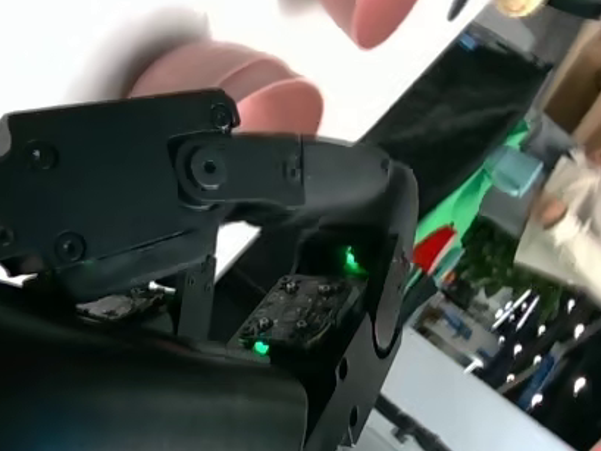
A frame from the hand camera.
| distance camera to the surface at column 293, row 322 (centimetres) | 12.3 |
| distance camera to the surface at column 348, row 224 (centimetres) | 13.1 |
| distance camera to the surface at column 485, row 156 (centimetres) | 101.7 |
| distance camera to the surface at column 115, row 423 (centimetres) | 6.3 |
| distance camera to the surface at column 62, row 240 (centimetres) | 7.6 |
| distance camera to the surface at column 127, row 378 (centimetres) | 6.5 |
